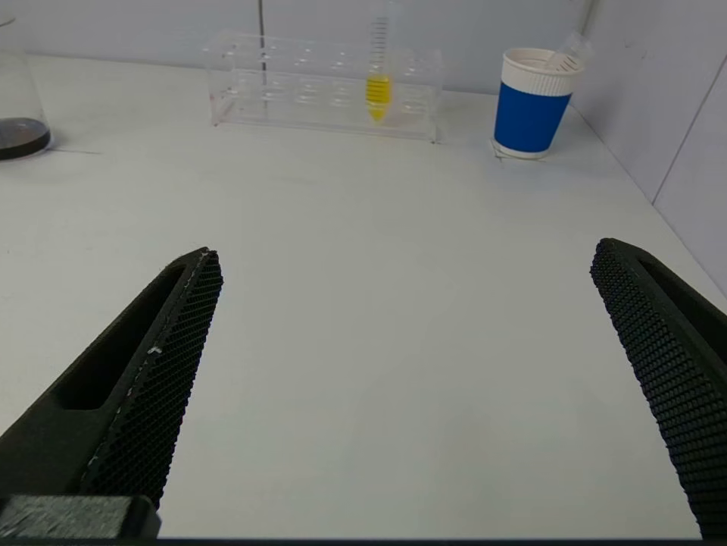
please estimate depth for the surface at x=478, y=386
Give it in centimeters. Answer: Around 26.9 centimeters
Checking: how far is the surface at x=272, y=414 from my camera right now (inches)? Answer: Around 9.7 inches
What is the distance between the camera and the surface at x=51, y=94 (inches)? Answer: Around 21.8 inches
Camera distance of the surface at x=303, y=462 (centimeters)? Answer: Around 22.6 centimeters
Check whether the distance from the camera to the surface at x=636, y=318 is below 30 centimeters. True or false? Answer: True
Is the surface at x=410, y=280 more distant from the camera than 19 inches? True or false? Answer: False
